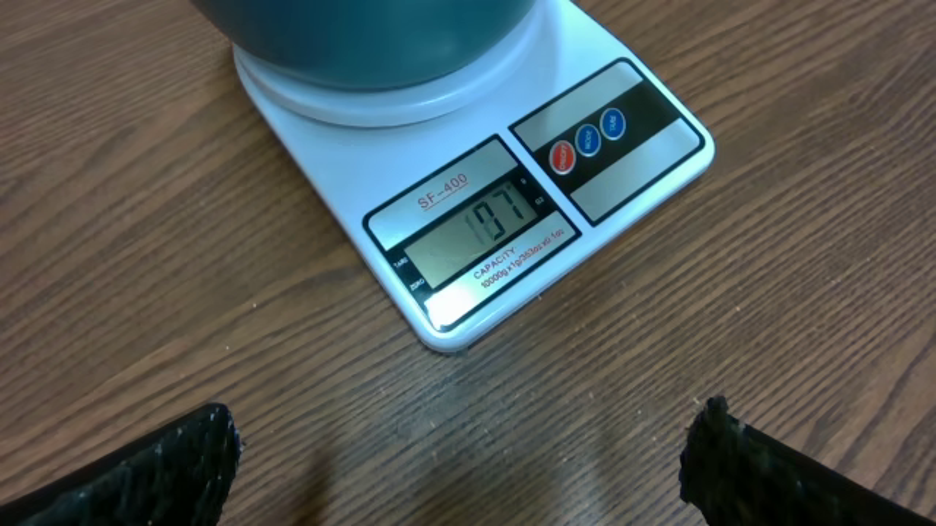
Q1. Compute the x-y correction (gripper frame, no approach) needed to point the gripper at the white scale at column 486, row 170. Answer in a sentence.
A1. It's 0.3 in right and 0.9 in up in the gripper's frame.

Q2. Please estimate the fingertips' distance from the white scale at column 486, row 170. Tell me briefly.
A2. Around 4.8 in, I'd say.

